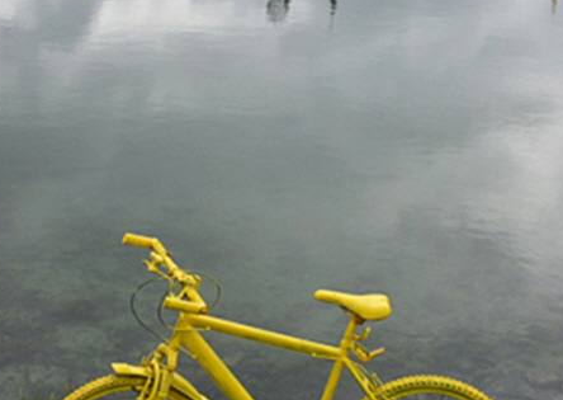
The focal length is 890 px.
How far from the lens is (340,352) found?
17.0ft

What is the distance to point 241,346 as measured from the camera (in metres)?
8.51

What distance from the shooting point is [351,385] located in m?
8.15

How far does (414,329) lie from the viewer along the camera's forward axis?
8962 millimetres

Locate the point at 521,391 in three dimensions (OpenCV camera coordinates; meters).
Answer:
(2.11, 1.68, 8.08)

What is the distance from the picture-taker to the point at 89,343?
8.35 metres

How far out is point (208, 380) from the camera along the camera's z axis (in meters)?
8.03

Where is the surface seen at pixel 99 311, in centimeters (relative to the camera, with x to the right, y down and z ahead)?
(-183, 111, 886)

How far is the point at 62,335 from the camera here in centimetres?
842

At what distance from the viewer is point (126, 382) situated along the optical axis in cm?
504

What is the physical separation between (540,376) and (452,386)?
3.29m

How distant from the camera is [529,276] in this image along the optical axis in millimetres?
10069

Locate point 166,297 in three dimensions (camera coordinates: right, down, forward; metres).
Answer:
(-0.65, 0.55, 5.01)
